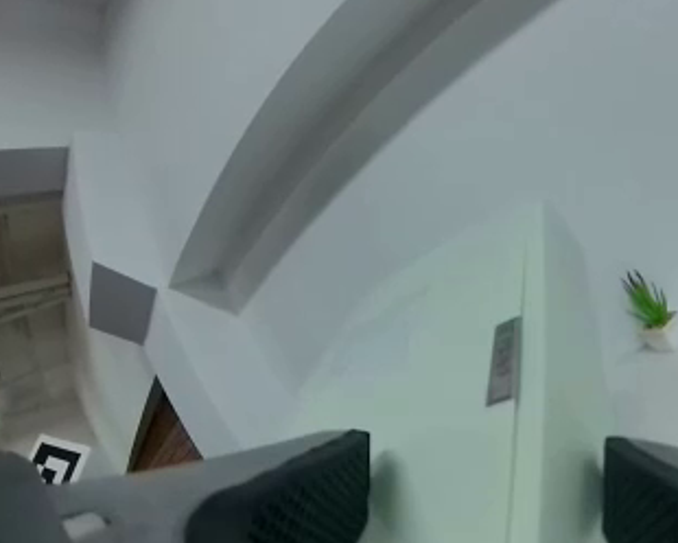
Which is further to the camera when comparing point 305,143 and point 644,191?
point 305,143

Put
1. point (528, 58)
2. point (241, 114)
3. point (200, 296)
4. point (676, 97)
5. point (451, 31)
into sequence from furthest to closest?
point (200, 296), point (241, 114), point (451, 31), point (528, 58), point (676, 97)

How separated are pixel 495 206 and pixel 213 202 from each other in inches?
26.26

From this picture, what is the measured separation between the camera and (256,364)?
3.577 ft

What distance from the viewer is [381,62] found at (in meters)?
0.64

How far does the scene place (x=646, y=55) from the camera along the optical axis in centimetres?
30.3

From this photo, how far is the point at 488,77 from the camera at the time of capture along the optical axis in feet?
1.62

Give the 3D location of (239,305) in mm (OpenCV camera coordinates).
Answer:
(-323, 107, 1133)

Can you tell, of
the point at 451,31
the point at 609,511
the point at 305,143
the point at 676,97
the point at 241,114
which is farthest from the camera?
the point at 305,143

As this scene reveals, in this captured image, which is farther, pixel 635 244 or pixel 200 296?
pixel 200 296

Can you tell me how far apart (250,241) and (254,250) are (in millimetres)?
31

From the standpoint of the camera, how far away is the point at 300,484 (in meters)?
0.07

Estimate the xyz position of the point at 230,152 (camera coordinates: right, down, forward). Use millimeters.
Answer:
(-242, -250, 736)

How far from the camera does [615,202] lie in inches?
14.90

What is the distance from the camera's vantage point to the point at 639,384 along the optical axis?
0.34 m

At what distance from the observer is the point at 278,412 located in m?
1.03

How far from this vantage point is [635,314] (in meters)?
0.37

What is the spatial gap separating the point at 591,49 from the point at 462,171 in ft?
1.03

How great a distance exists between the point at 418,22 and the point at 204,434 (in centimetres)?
129.7

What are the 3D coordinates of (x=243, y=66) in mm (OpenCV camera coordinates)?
(-226, -419, 677)

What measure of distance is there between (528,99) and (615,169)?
19.3cm

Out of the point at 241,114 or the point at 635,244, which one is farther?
the point at 241,114

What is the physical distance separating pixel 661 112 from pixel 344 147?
24.69 inches
